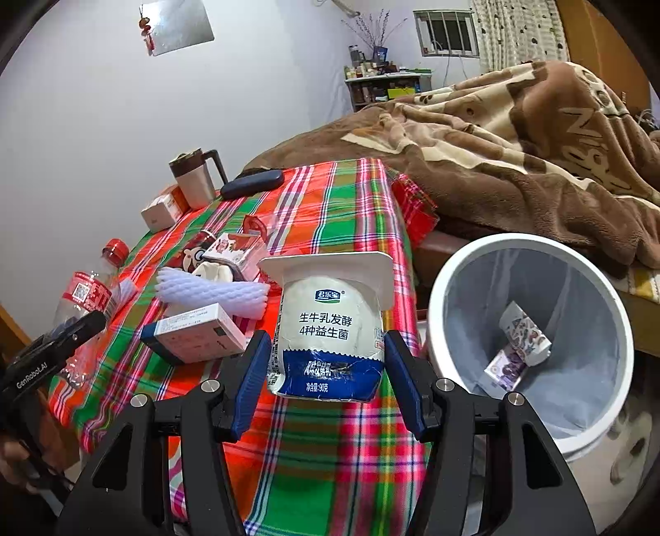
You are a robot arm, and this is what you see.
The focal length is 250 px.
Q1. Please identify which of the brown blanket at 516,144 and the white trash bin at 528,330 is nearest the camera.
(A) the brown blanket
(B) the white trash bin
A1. B

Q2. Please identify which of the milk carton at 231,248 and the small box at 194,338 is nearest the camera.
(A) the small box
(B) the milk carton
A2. A

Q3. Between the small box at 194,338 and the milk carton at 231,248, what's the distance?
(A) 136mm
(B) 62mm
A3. A

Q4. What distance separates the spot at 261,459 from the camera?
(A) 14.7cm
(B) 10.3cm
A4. A

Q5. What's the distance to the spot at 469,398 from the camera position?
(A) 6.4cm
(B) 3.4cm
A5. A

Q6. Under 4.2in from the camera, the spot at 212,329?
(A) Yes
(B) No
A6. B

